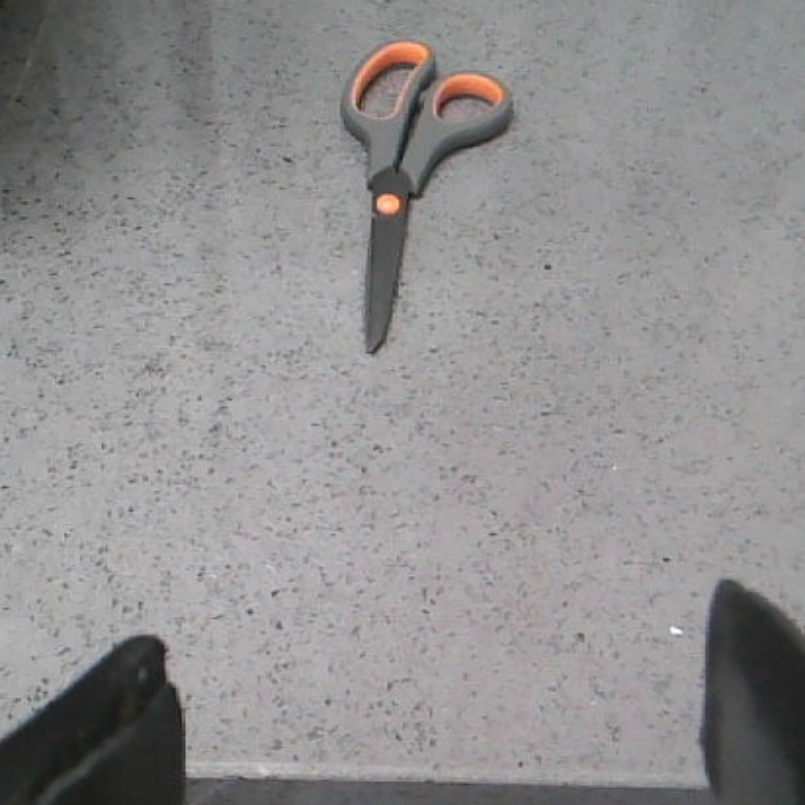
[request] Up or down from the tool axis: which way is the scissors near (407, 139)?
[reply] up
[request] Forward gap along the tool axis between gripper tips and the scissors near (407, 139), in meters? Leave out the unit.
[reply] 0.366
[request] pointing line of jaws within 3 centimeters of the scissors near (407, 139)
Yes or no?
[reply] no
